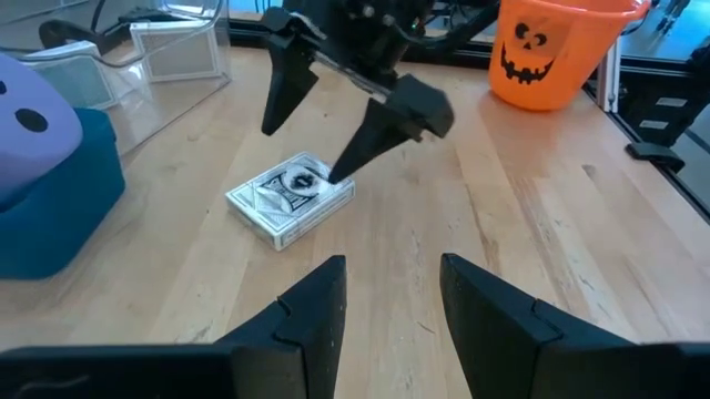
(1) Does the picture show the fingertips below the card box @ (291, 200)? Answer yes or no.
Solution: Yes.
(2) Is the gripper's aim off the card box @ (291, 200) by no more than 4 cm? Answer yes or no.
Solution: no
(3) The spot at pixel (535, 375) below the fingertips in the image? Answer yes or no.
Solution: Yes.
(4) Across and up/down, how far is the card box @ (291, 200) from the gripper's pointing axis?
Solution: Left by 6.6 cm, down by 4.4 cm.
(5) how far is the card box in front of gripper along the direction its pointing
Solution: 18.5 cm.
